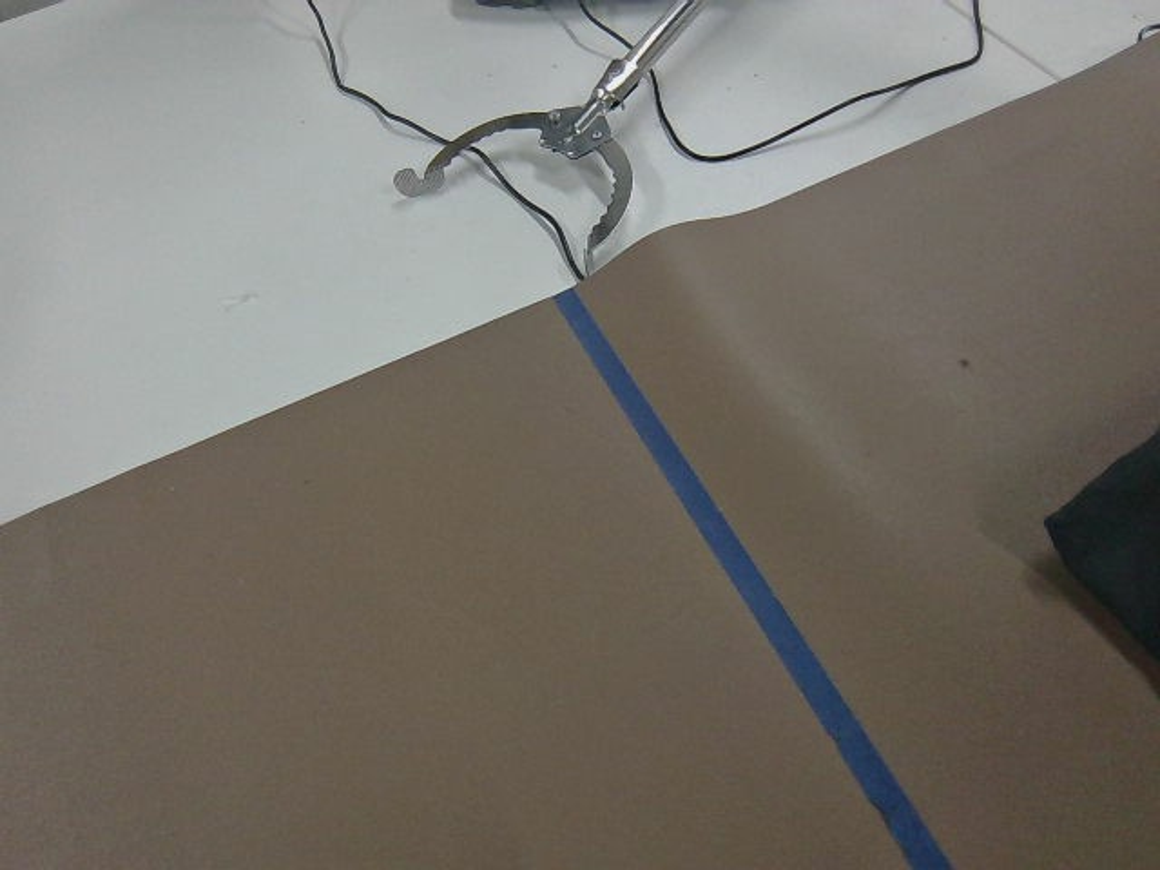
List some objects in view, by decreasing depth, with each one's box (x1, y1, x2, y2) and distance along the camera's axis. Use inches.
- metal oil filter pliers: [393, 0, 705, 272], 22.1 in
- black fabric object: [1046, 433, 1160, 660], 10.8 in

